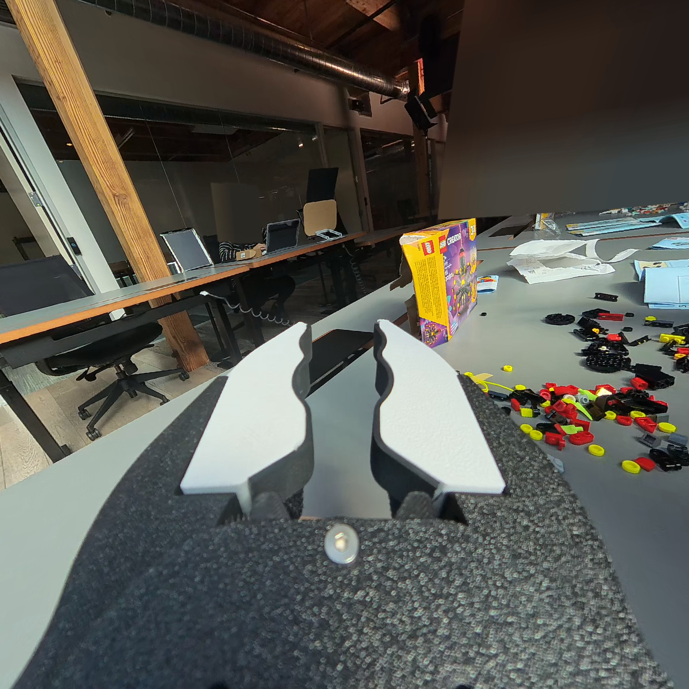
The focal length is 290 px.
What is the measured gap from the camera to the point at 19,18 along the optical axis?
4.982 feet

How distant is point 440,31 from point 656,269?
5.879 metres

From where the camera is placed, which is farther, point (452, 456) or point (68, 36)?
point (68, 36)

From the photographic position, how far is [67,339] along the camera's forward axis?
1.153 meters

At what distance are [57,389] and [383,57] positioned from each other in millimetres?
6373

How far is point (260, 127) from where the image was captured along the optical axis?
13.437ft

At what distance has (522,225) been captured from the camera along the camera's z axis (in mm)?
1279

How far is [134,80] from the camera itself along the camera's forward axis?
2.919 m

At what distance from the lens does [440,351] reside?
37.0cm

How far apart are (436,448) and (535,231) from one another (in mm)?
1288

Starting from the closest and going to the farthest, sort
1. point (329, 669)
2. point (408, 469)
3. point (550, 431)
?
1. point (329, 669)
2. point (408, 469)
3. point (550, 431)

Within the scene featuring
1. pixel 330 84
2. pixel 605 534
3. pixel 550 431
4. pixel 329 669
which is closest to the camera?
pixel 329 669

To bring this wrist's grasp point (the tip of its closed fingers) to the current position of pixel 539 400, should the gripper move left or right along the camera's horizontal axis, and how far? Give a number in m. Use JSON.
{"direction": "right", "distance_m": 0.165}

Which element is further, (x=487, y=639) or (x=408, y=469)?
(x=408, y=469)

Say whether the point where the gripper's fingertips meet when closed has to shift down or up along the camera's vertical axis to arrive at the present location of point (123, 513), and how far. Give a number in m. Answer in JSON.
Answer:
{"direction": "down", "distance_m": 0.043}

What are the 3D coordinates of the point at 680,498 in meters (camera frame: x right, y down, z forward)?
(0.186, 0.085, 0.160)

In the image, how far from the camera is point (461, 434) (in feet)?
0.242

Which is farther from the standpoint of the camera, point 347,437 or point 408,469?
point 347,437

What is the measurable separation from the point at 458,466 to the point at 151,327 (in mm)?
2179

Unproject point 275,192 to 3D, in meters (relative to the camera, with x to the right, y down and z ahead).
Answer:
(-1.049, -2.319, 4.411)

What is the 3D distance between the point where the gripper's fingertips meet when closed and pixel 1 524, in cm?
33.5

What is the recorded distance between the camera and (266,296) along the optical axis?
7.905ft

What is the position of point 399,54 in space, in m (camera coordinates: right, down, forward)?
(0.875, -4.578, 4.562)

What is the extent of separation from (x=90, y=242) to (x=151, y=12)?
6.286 ft

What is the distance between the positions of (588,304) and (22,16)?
281.0cm

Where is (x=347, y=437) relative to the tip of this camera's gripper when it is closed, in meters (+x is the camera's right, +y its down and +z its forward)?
(0.003, 0.092, 0.112)

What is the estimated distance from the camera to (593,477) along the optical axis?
0.593 feet
